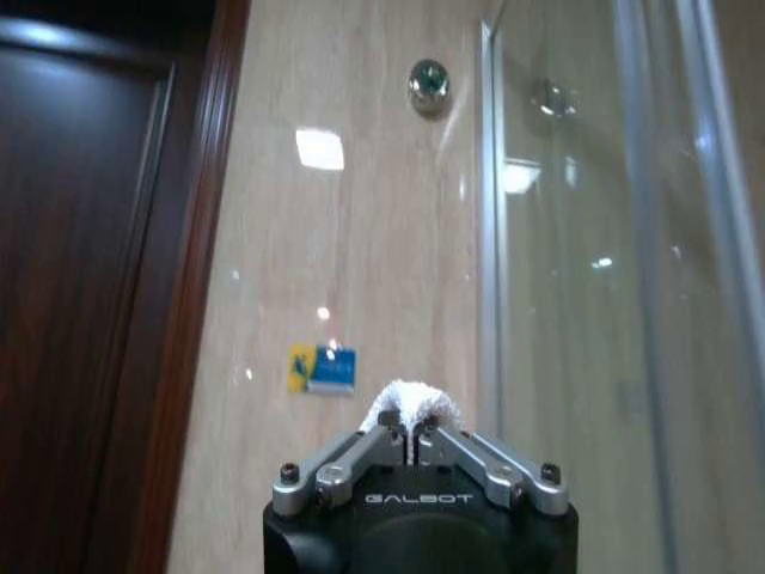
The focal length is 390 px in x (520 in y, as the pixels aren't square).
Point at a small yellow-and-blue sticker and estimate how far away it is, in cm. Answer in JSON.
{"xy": [319, 370], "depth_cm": 67.7}
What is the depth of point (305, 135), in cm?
77.2
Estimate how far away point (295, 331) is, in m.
0.688
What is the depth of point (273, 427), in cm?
65.1
